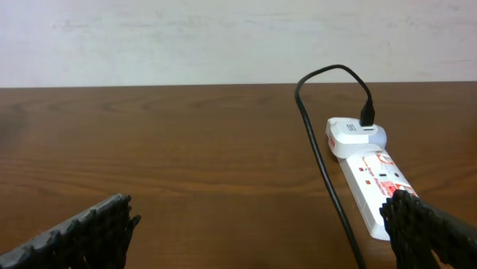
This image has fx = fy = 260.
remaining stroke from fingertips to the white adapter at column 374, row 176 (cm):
18
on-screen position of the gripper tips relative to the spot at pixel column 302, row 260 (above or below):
above
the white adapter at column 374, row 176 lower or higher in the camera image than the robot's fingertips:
higher
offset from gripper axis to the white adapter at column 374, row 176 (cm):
14 right, then 11 down
